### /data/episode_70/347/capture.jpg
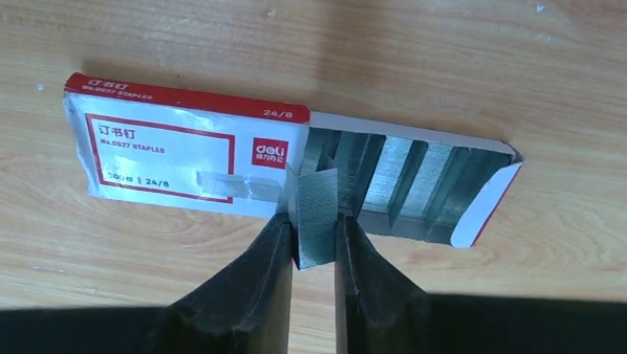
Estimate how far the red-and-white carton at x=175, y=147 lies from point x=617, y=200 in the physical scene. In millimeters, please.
144
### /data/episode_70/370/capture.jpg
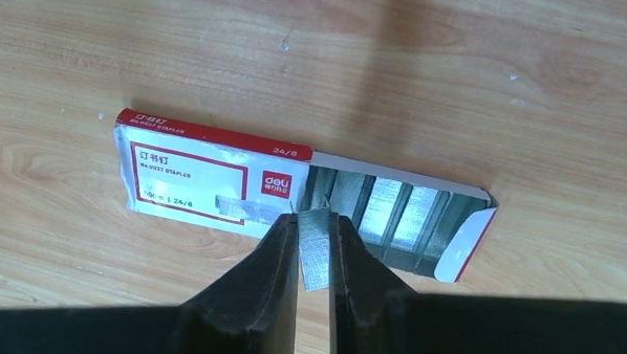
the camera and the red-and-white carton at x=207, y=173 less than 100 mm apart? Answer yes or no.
no
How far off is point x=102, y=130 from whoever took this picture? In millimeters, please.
168
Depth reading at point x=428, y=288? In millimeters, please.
190
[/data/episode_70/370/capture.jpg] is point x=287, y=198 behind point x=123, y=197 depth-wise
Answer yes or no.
no
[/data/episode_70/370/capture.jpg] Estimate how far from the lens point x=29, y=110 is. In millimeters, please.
168
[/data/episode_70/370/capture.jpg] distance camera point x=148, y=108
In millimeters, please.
159
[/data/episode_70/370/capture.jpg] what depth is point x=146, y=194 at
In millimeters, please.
167
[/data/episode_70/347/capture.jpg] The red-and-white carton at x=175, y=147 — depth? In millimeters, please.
130
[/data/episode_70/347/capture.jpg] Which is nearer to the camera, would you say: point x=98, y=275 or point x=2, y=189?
point x=2, y=189
